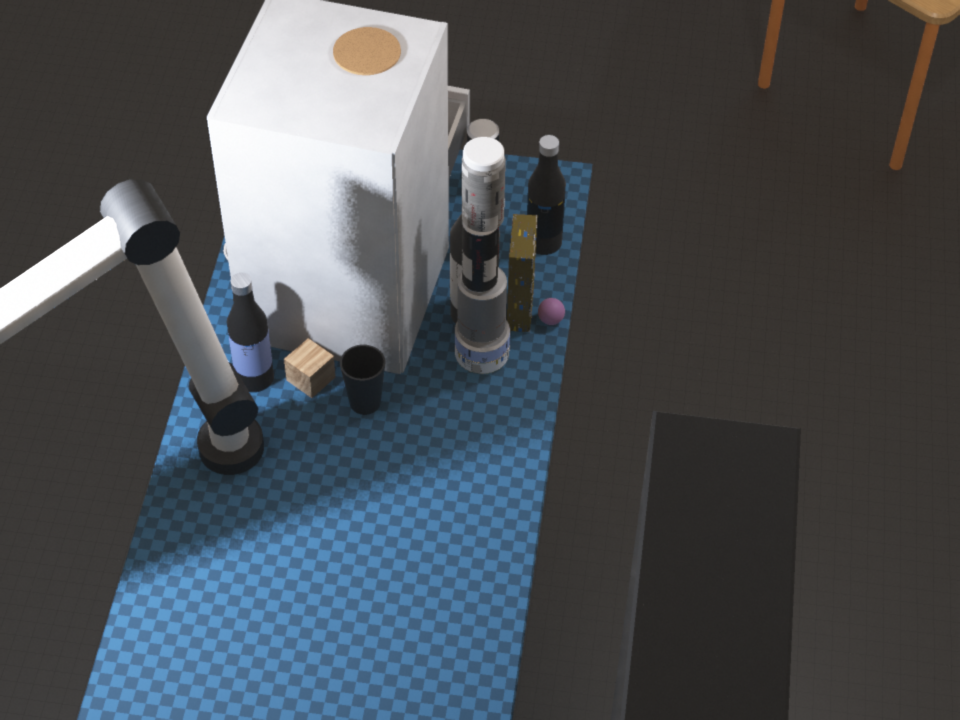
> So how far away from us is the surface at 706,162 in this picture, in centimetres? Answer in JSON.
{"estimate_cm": 423}
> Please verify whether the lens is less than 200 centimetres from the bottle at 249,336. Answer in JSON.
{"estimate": false}
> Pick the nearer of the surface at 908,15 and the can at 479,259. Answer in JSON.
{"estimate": "can at 479,259"}
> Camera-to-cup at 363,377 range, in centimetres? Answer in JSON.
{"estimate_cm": 286}
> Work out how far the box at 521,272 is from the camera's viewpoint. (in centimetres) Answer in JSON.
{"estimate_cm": 284}
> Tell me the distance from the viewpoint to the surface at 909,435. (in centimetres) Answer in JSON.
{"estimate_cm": 376}
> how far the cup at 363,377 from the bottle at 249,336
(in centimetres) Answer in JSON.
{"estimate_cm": 20}
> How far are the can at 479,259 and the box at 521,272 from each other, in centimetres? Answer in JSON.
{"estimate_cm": 15}
